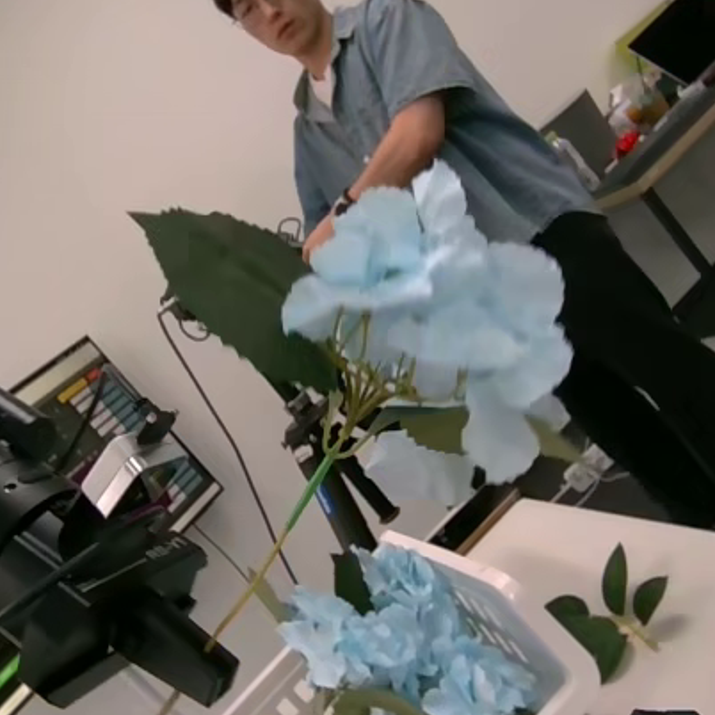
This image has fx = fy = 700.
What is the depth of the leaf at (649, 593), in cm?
56.3
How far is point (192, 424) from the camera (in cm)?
220.3
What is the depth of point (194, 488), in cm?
215.3
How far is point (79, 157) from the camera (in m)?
2.14
